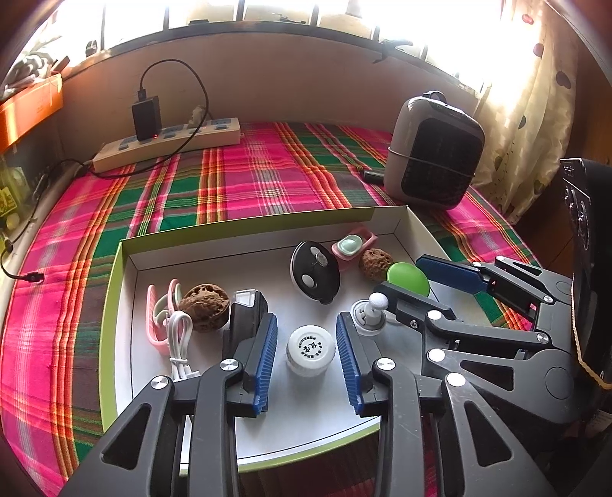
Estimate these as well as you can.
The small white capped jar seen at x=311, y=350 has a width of 2.7 cm.
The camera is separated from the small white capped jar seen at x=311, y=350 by 12.2 cm.
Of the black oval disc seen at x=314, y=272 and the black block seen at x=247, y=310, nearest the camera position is the black block.
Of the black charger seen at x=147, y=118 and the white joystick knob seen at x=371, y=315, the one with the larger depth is the black charger.
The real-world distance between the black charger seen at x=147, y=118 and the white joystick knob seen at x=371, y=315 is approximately 39.7 cm.
